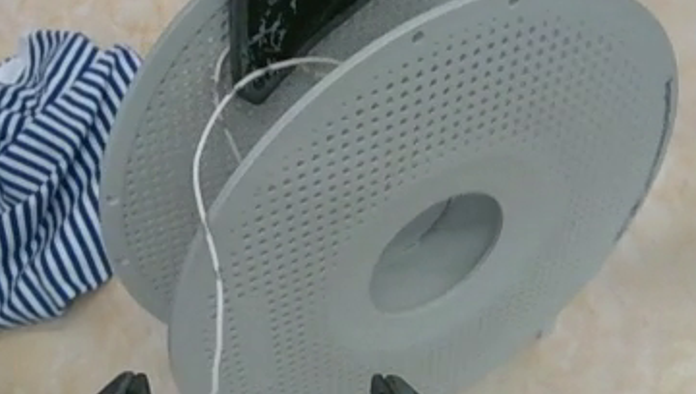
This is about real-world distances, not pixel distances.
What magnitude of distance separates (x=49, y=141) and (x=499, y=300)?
1.190 ft

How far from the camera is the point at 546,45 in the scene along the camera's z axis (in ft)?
0.817

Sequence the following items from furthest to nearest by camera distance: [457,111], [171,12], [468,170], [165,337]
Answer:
[171,12], [165,337], [468,170], [457,111]

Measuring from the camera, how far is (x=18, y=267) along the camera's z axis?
0.565 m

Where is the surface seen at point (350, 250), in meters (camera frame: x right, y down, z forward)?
(0.000, 0.017, 0.258)

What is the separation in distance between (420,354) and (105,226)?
0.129m

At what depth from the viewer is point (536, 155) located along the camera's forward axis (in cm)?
28.1

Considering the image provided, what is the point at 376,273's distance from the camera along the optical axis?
0.290 metres

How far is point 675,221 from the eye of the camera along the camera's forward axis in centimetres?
51.0

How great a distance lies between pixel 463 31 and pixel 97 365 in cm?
39.4

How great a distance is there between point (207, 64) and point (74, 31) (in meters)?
0.460

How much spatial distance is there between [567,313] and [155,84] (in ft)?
1.033

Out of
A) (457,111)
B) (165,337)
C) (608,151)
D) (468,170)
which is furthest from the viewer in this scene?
(165,337)

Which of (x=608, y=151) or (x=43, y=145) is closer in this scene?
(x=608, y=151)

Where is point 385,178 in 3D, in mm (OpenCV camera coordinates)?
(10, -5, 247)

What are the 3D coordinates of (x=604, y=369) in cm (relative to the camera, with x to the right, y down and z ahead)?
(14.2, 9.8, 47.6)

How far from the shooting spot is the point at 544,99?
0.867 feet

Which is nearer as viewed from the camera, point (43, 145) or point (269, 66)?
point (269, 66)

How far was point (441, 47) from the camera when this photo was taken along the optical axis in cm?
22.7

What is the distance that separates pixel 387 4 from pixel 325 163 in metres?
0.081

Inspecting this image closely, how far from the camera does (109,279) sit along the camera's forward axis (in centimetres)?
56.3

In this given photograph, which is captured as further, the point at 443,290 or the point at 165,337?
the point at 165,337

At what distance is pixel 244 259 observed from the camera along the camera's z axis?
0.237 metres
